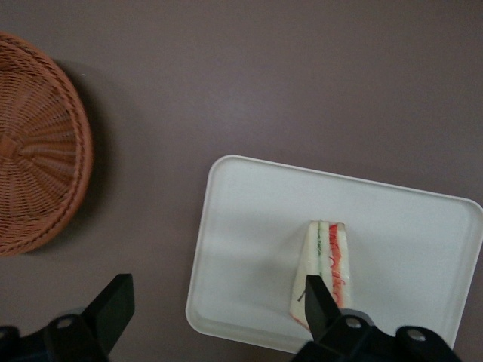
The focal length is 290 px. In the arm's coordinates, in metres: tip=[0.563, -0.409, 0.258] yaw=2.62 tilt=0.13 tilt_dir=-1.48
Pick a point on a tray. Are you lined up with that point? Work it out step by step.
Tray: at (249, 226)
Spot straight below the gripper: (247, 211)
Gap right in the image ≈ 0.002 m
Gap up in the image ≈ -0.022 m
Image right, in the arm's axes = (cos(yaw), sin(yaw)) = (cos(2.62), sin(2.62)) = (-0.867, 0.498)
Image up, in the arm's axes = (-sin(yaw), cos(yaw)) = (-0.498, -0.867)
Move = gap right × image right + gap up × image up = 0.002 × (-0.867, 0.498) + (-0.022) × (-0.498, -0.867) = (0.009, 0.020) m
Target = tip + move = (0.563, -0.409) + (0.009, 0.020) = (0.572, -0.389) m
Distance to move = √(0.009² + 0.020²) = 0.022 m
Lined up (within 0.02 m)? 0.022 ≥ 0.02, so no
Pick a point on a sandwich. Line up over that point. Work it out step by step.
Sandwich: at (326, 261)
Spot straight below the gripper: (247, 211)
Gap right in the image ≈ 0.105 m
Gap up in the image ≈ -0.063 m
Image right, in the arm's axes = (cos(yaw), sin(yaw)) = (cos(2.62), sin(2.62)) = (-0.867, 0.498)
Image up, in the arm's axes = (-sin(yaw), cos(yaw)) = (-0.498, -0.867)
Move = gap right × image right + gap up × image up = 0.105 × (-0.867, 0.498) + (-0.063) × (-0.498, -0.867) = (-0.060, 0.107) m
Target = tip + move = (0.563, -0.409) + (-0.060, 0.107) = (0.503, -0.302) m
Distance to move = √((-0.060)² + 0.107²) = 0.123 m
Already lined up (within 0.02 m)? 0.123 ≥ 0.02, so no
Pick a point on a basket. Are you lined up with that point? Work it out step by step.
Basket: at (38, 142)
Spot straight below the gripper: (247, 211)
Gap right in the image ≈ -0.295 m
Gap up in the image ≈ 0.100 m
Image right, in the arm's axes = (cos(yaw), sin(yaw)) = (cos(2.62), sin(2.62)) = (-0.867, 0.498)
Image up, in the arm's axes = (-sin(yaw), cos(yaw)) = (-0.498, -0.867)
Move = gap right × image right + gap up × image up = -0.295 × (-0.867, 0.498) + 0.100 × (-0.498, -0.867) = (0.206, -0.234) m
Target = tip + move = (0.563, -0.409) + (0.206, -0.234) = (0.769, -0.643) m
Distance to move = √(0.206² + (-0.234)²) = 0.312 m
Lined up (within 0.02 m)? 0.312 ≥ 0.02, so no
